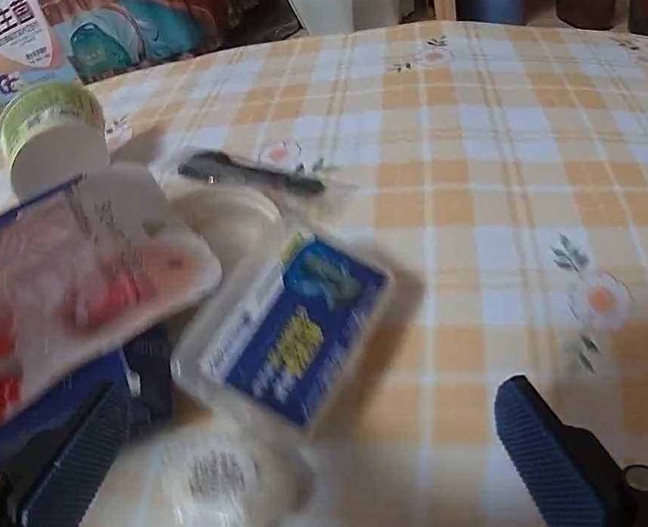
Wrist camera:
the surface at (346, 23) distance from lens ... 40 cm.
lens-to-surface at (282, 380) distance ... 15 cm.
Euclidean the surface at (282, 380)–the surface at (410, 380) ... 5 cm.
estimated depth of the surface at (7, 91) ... 59 cm.
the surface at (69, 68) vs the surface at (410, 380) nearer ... The surface at (410, 380).
